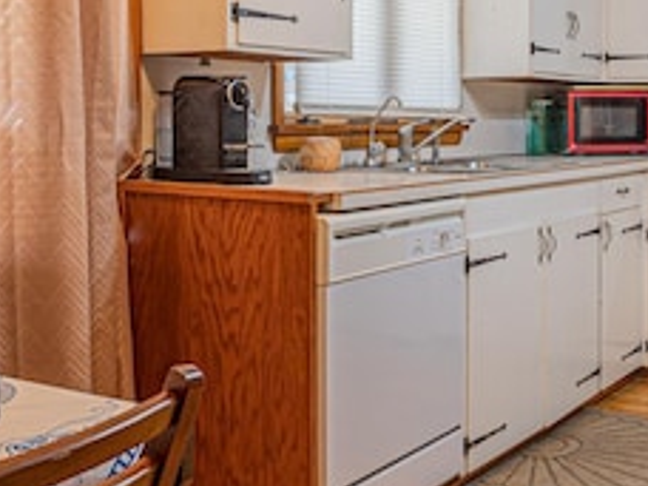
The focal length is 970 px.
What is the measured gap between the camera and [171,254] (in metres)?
2.54

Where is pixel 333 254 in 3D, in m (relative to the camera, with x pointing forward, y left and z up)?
(2.28, -0.03, -0.02)

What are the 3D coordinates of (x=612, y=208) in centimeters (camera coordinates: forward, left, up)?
(354, -108, 12)

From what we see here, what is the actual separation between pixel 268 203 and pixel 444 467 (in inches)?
37.2

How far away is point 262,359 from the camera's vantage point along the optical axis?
239cm

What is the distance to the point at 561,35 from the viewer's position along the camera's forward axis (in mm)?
3927

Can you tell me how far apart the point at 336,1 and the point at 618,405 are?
187cm

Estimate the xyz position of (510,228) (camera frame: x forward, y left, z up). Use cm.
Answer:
(293, -57, 4)

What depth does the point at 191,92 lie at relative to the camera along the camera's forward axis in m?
2.53

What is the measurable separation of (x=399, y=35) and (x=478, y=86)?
56cm

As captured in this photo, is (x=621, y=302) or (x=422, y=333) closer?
(x=422, y=333)

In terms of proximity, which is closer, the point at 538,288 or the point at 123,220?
the point at 123,220

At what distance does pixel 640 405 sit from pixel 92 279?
2.11 meters

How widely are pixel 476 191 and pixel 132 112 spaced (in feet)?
3.09

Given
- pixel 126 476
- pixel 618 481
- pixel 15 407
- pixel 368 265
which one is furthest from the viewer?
pixel 618 481

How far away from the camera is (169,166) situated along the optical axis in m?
2.62

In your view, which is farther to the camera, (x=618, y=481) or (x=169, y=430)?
(x=618, y=481)

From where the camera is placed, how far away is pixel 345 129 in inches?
130

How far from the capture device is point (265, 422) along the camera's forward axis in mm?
2406

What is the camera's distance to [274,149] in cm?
304

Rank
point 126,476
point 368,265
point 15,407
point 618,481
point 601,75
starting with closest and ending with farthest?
point 126,476
point 15,407
point 368,265
point 618,481
point 601,75

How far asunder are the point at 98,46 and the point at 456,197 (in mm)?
984

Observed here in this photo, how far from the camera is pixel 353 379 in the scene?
239 cm
